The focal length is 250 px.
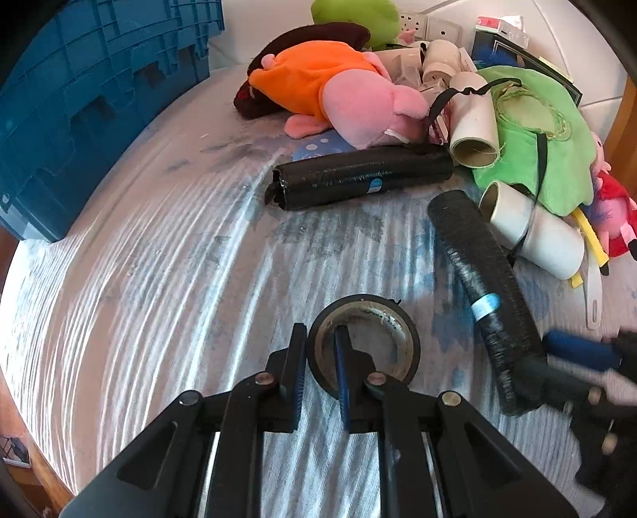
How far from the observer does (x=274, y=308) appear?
0.429 feet

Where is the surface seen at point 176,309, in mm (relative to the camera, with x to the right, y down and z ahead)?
(-87, 25, 131)

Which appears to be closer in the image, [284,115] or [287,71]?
[287,71]

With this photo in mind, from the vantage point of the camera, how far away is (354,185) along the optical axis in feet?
0.505

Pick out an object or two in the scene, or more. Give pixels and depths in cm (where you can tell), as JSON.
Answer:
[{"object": "striped blue-white bed cover", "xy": [159, 279], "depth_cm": 14.1}, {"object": "pale inner core", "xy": [364, 345], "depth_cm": 11.3}, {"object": "blue ribbed plastic crate", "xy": [92, 108]}]

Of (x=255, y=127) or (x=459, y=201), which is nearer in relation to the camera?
(x=459, y=201)

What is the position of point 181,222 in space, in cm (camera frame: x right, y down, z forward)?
(-10.6, -3.6, 16.6)

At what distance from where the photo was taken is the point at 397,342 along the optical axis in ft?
0.367

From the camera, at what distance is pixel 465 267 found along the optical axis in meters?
0.118

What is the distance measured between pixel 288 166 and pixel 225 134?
0.481 ft

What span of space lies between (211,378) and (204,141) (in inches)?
9.61

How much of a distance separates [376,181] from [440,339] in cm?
10.9

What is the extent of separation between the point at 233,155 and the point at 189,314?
0.512 ft

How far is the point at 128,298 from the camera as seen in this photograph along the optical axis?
134mm

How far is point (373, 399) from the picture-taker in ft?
0.226

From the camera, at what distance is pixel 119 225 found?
6.70 inches

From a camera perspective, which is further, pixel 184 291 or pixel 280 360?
pixel 184 291

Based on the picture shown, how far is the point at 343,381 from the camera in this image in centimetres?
7.5
